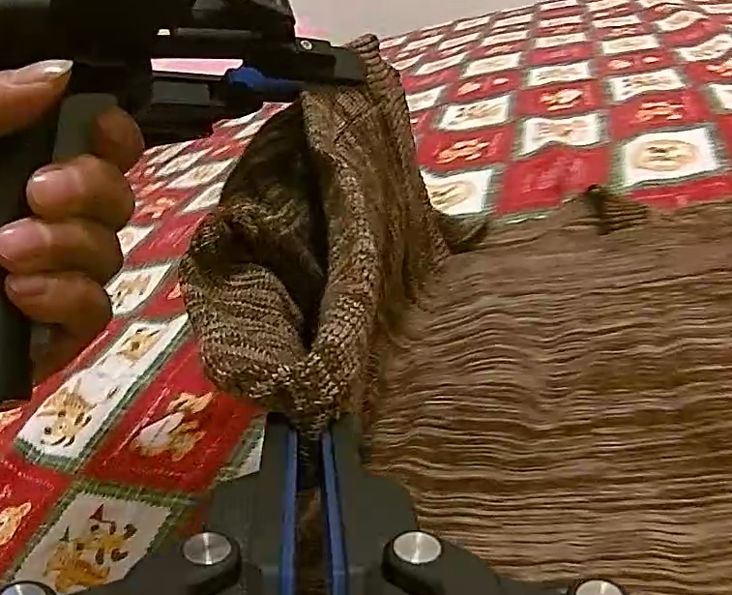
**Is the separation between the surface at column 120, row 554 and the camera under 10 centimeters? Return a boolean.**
false

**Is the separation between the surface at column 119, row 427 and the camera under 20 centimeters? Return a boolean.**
false

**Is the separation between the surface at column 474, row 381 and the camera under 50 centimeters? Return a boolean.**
true

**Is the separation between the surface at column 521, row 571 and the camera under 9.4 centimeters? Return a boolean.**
false

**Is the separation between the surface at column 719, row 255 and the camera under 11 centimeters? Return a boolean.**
false

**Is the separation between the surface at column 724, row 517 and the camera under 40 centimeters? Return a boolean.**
true

